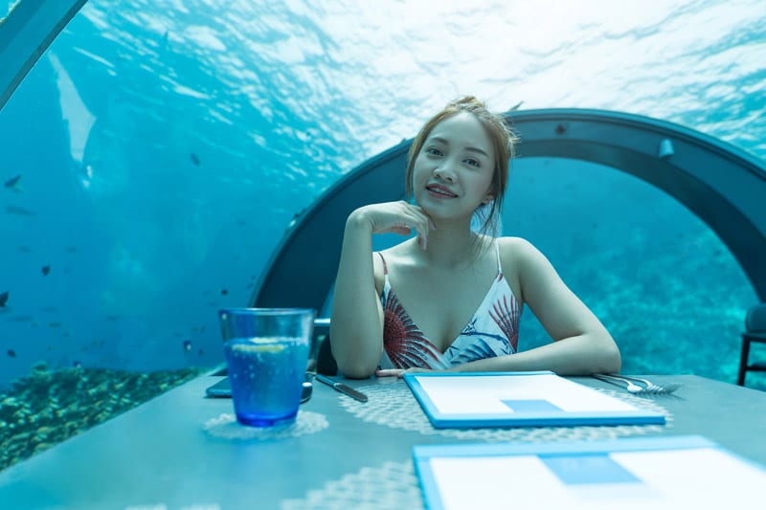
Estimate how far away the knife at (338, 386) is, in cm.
78.6
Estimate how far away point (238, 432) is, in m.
0.553
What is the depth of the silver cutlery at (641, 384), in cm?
77.0
